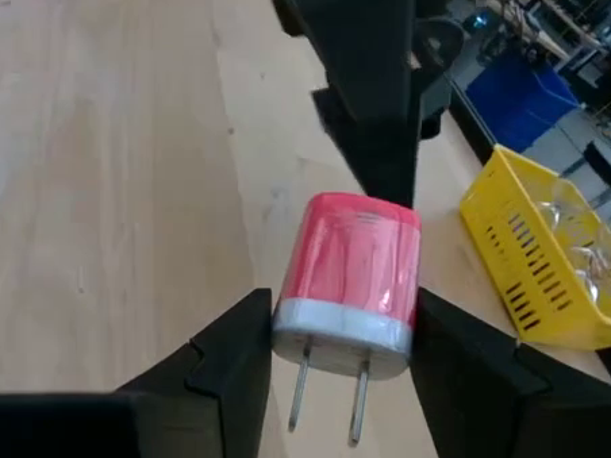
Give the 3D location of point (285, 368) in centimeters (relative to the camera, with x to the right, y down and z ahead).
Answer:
(-0.9, 6.0, 18.8)

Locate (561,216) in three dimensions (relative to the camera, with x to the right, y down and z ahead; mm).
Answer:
(203, -10, 350)

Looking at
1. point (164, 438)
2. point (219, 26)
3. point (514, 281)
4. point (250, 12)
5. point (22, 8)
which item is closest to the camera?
point (164, 438)

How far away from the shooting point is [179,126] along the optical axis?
0.801 ft

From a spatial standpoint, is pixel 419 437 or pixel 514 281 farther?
pixel 514 281

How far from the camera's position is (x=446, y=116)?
0.501 meters

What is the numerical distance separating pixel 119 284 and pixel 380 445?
0.129m

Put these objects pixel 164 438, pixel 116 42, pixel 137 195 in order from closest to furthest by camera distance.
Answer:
pixel 164 438
pixel 137 195
pixel 116 42

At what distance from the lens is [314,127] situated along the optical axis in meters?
0.324

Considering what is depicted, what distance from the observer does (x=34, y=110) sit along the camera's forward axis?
0.643 ft

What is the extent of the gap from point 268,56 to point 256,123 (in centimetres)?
9.8

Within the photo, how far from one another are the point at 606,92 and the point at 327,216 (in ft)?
19.521

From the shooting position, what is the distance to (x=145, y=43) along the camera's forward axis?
273 millimetres

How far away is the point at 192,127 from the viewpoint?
24.9cm

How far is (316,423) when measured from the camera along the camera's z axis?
0.590 ft

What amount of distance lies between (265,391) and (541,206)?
335 mm

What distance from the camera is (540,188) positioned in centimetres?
37.1

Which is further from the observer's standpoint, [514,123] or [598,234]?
[514,123]

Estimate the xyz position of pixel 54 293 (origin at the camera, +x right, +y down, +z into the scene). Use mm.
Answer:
(-90, 23, 153)

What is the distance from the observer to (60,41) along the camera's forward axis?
0.764ft

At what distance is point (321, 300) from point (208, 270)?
0.388 feet

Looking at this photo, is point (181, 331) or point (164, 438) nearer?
point (164, 438)

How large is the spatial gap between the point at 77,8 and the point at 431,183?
0.945 ft
